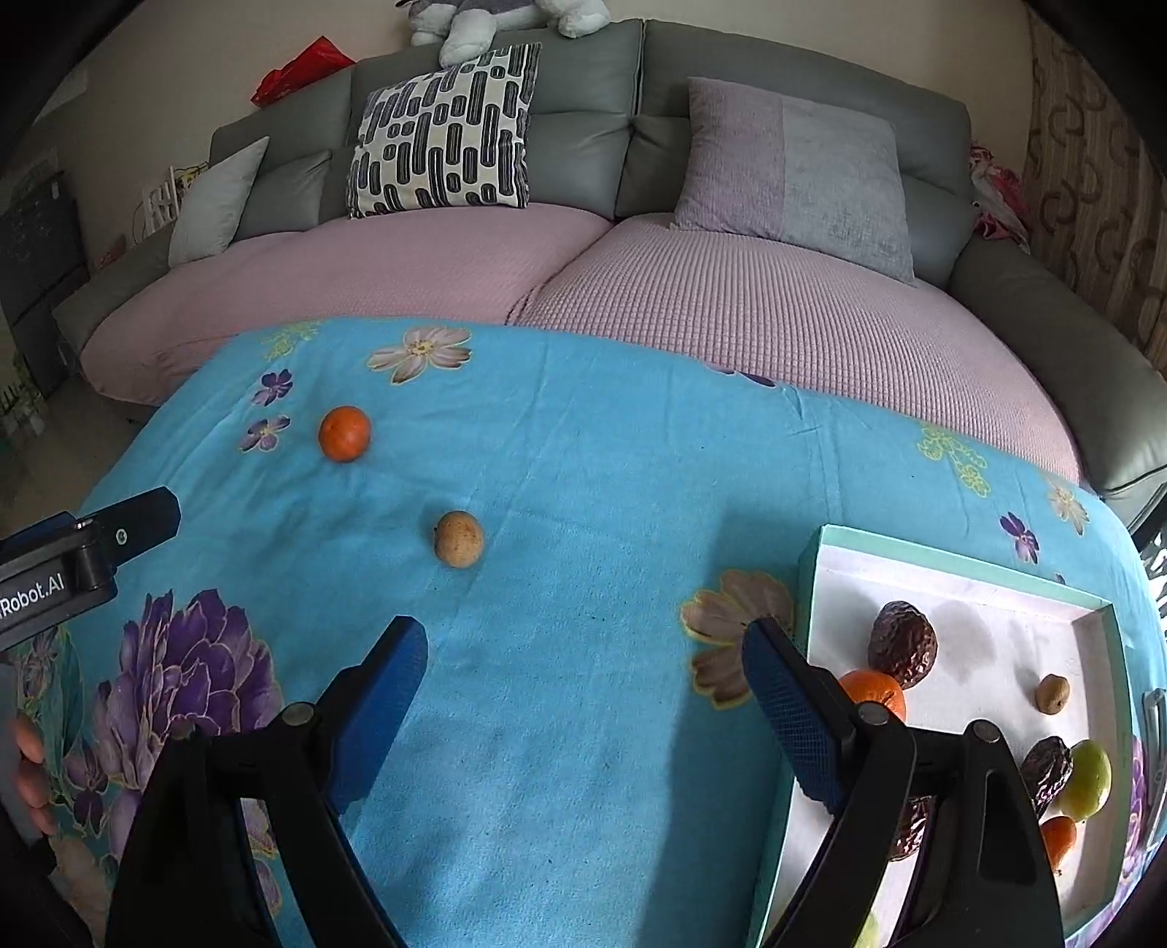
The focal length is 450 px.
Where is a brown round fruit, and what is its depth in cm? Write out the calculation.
Location: (458, 538)
Edge pixels: (458, 510), (458, 569)
Size in the image = 569 - 510 = 59 px
Physical size: about 2.7 cm
Depth = focal length * physical size / size in the image = 450 * 2.7 / 59 = 20.6 cm
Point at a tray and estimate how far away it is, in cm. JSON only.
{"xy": [949, 566], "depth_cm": 17.5}
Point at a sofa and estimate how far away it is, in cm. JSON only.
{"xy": [730, 307], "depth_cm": 38.6}
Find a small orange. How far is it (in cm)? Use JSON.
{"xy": [345, 432], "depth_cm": 24.2}
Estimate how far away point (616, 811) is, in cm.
13.6
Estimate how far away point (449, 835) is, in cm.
12.7
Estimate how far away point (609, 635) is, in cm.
18.6
